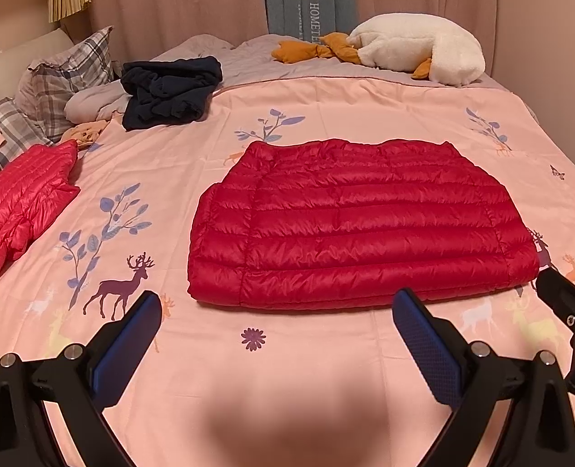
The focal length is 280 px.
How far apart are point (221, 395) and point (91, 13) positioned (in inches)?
75.50

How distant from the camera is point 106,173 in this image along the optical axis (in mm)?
557

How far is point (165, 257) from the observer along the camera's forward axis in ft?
1.232

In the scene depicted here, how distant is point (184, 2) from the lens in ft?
3.388

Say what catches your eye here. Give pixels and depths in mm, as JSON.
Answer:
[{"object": "white plush goose", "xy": [418, 47], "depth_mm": 683}, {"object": "dark navy garment", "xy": [168, 92], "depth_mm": 650}, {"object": "pink bedspread", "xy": [236, 371], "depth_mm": 258}]

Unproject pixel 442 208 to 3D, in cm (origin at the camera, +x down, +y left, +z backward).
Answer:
(-2.7, -18.5, -29.7)

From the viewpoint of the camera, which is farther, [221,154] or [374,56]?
[374,56]

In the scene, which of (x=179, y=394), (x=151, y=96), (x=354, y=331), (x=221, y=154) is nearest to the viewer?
(x=179, y=394)

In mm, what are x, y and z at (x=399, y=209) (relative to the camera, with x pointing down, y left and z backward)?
(-25, -124, -295)

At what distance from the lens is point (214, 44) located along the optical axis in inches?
46.62

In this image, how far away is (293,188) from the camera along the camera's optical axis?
13.43 inches

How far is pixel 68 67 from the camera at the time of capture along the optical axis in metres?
0.731

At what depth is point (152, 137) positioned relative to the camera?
64.9 centimetres

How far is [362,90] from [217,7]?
1036 millimetres

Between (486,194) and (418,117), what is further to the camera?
(418,117)

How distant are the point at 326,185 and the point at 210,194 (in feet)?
0.530

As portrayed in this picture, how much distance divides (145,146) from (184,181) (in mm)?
233

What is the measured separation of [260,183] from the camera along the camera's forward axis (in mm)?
364
